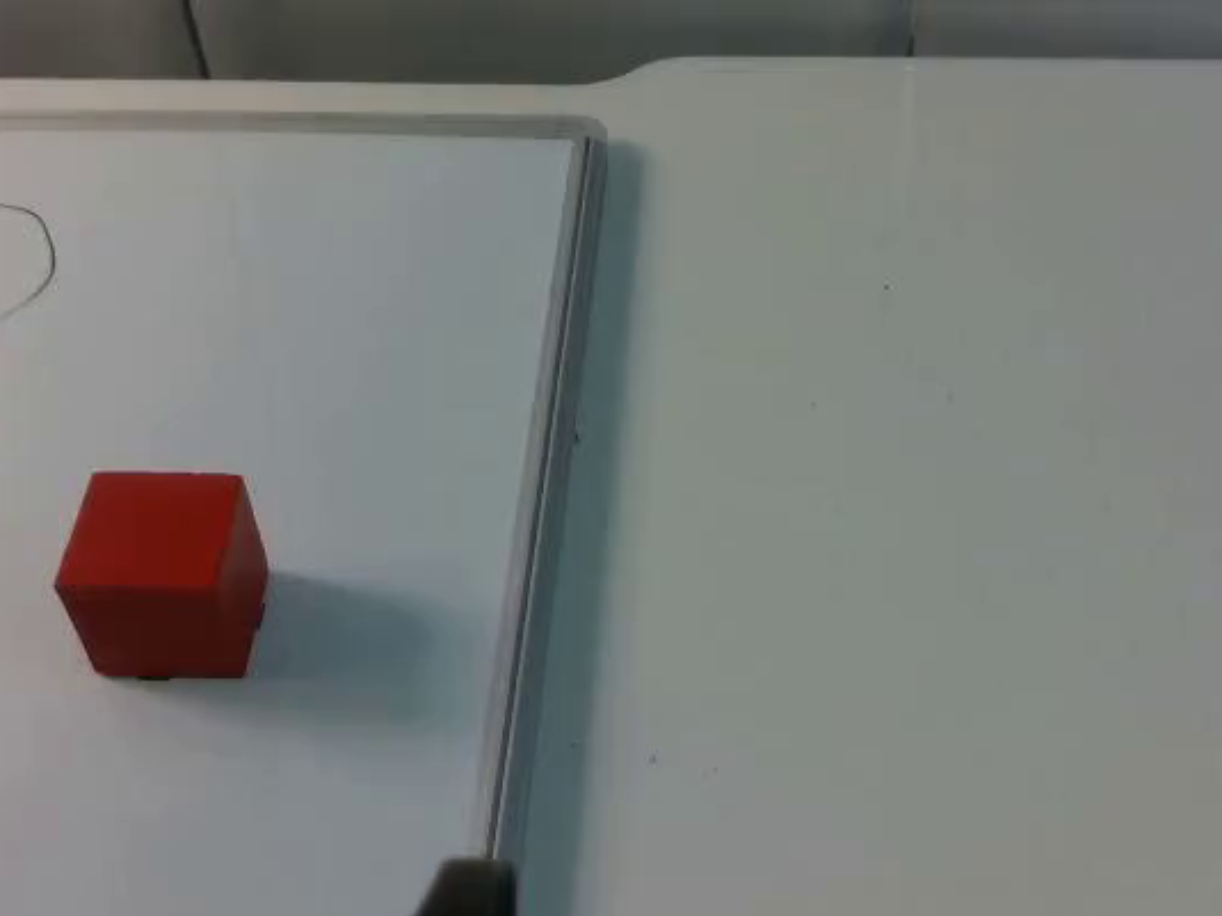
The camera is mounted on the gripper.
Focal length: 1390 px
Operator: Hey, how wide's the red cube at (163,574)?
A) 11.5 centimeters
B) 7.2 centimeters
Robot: B)
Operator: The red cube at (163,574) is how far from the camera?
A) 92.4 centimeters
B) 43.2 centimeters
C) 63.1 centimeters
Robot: B)
